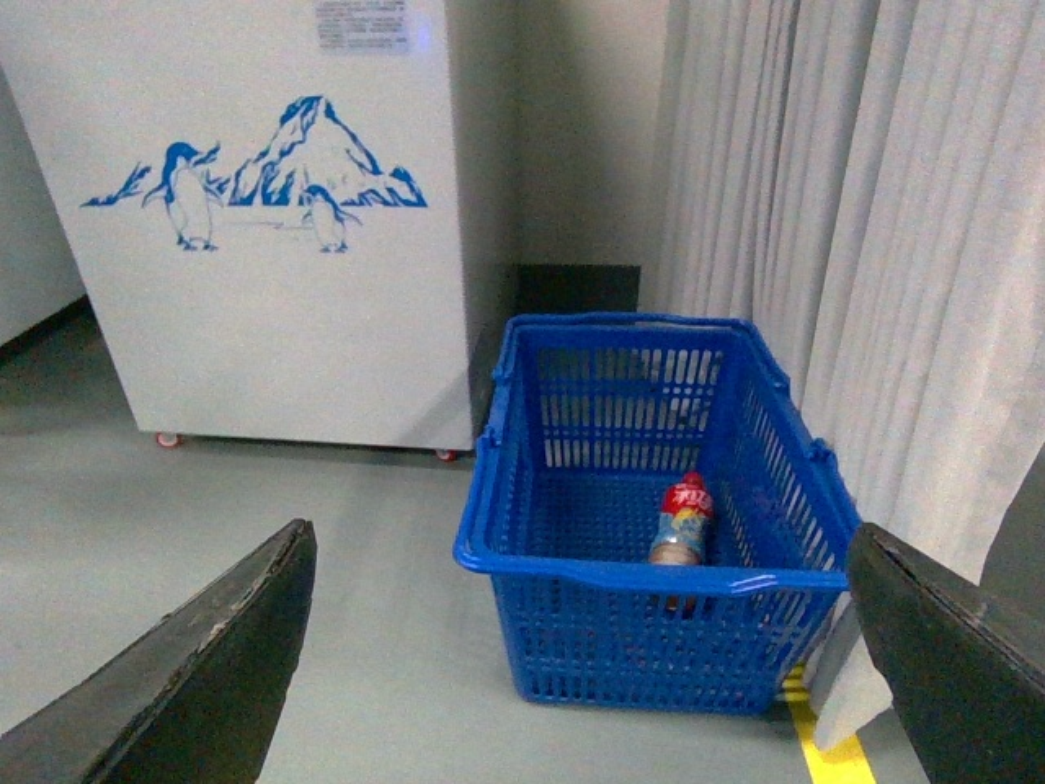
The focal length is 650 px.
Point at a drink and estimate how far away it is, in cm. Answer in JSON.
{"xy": [683, 523], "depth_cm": 76.5}
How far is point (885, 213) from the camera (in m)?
0.500
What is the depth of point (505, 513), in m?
0.621
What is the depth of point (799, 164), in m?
0.618
